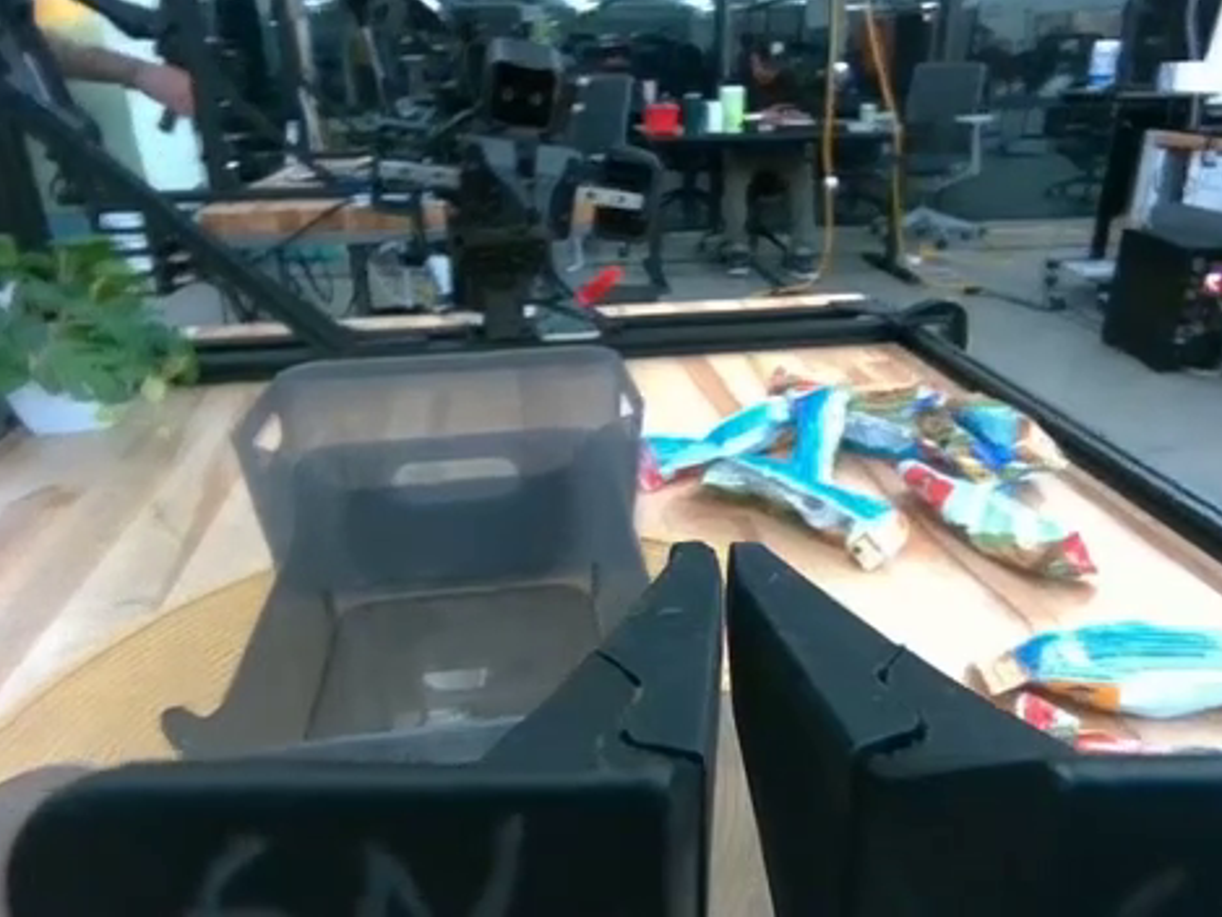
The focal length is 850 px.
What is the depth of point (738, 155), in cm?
448.9
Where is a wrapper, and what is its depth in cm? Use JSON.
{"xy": [1017, 535], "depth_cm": 43.2}
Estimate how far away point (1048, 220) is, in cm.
537.9
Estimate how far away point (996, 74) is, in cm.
474.4
